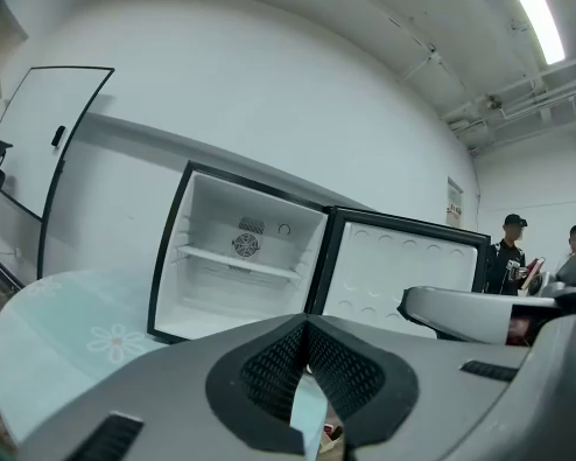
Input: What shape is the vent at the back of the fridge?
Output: Round
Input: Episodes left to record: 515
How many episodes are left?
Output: There are 515 episodes left to record.
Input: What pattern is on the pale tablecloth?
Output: It has a white flower pattern.
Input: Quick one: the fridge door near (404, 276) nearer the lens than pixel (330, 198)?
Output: yes
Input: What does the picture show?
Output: A wide-angle view from a gripper facing an open, empty small fridge in a white-walled room, with people off to the right.
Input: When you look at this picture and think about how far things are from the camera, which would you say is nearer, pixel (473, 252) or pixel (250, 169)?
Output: pixel (473, 252)
